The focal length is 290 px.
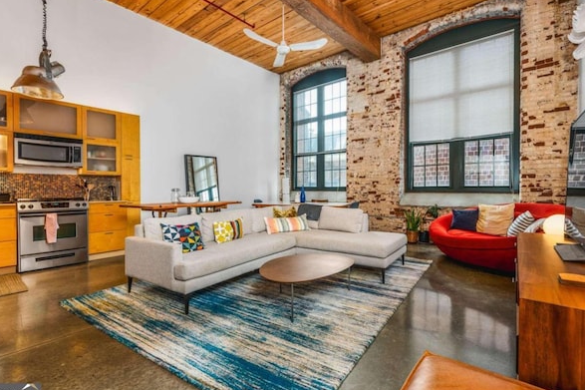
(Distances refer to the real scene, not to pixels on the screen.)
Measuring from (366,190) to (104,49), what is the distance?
529 centimetres

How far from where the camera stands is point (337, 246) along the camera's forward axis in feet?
11.9

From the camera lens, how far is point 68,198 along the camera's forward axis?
171 inches

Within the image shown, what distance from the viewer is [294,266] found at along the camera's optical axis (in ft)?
9.37

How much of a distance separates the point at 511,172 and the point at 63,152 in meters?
6.85

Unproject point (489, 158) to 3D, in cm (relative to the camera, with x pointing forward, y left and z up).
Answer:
(494, -337, 63)

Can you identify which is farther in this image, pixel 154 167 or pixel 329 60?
pixel 329 60

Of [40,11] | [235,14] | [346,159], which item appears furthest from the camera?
[346,159]

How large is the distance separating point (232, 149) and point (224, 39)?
2235mm

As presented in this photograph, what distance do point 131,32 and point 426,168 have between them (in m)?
5.79

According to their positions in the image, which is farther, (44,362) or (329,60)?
(329,60)

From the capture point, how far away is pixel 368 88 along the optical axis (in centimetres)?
615

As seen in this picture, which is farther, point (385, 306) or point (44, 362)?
point (385, 306)

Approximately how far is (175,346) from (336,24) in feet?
15.5

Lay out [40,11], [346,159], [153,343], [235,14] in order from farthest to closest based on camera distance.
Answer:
[346,159] → [235,14] → [40,11] → [153,343]

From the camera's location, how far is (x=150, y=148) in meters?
5.27

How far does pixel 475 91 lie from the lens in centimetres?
502

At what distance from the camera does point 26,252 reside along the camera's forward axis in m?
3.83

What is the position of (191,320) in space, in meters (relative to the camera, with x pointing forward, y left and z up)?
(2.45, 0.83, -1.03)

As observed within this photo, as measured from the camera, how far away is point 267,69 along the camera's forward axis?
24.6 feet

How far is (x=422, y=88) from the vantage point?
5630 mm

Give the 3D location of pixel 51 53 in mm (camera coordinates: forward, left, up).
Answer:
(4093, 3321, 1953)

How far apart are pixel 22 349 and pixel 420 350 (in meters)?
2.71
